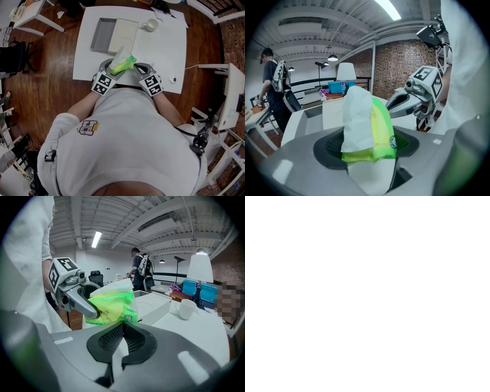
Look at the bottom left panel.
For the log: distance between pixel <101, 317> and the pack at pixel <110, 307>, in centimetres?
3.8 cm
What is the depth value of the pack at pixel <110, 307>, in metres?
0.110 m
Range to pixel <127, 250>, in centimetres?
394.2 cm
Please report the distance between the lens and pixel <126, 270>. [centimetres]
423.6 cm
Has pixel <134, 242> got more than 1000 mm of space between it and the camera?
yes
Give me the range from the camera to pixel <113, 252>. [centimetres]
358.6 cm
